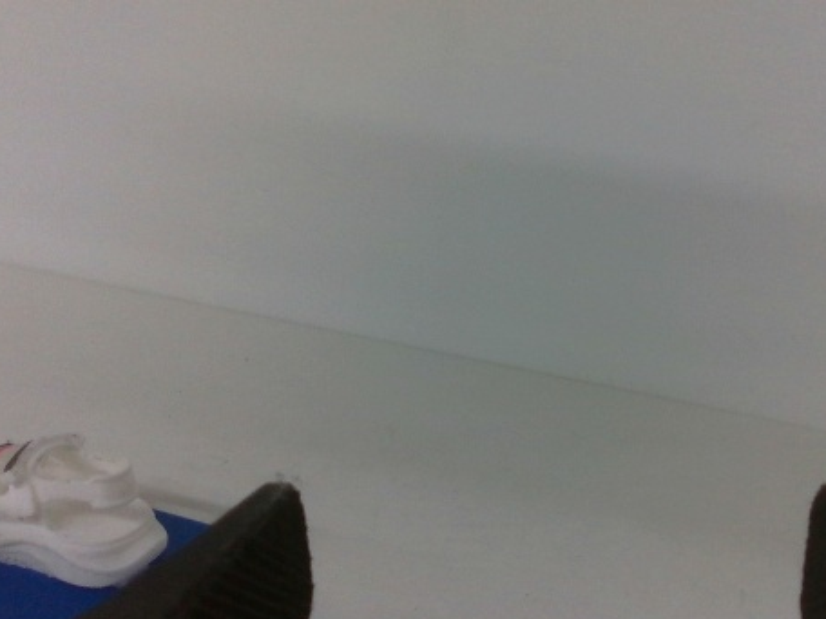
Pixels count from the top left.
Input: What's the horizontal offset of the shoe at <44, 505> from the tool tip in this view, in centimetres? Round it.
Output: About 23 cm left, I think.
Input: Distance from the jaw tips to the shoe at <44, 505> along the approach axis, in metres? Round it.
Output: The shoe at <44, 505>: 0.23 m.
